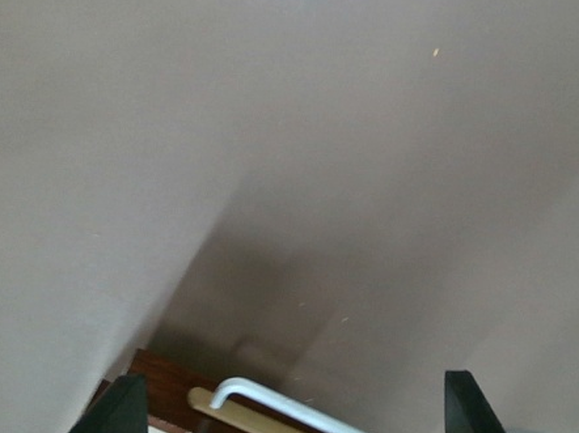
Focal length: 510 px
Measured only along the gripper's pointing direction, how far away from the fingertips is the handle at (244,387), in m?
Approximately 0.268 metres

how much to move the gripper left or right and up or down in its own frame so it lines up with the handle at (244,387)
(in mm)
63 millimetres left, 140 millimetres down

